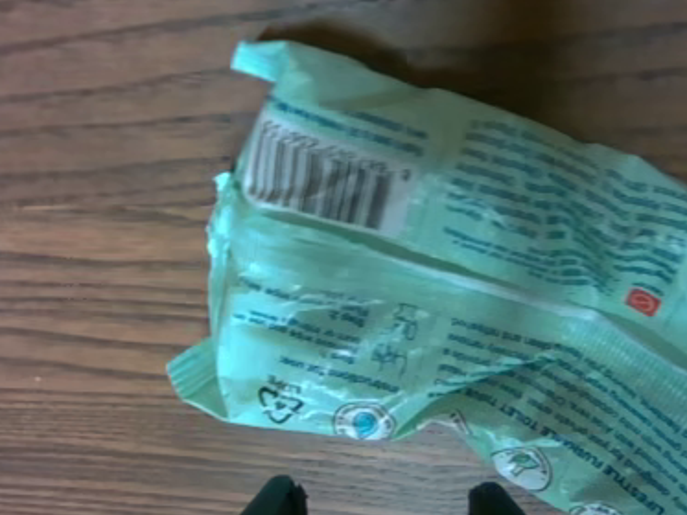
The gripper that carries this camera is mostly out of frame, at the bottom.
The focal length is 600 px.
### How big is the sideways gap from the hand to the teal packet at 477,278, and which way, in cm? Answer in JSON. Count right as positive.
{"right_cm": 1.3}

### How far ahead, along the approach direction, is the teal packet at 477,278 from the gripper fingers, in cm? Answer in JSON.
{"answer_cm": 2.1}

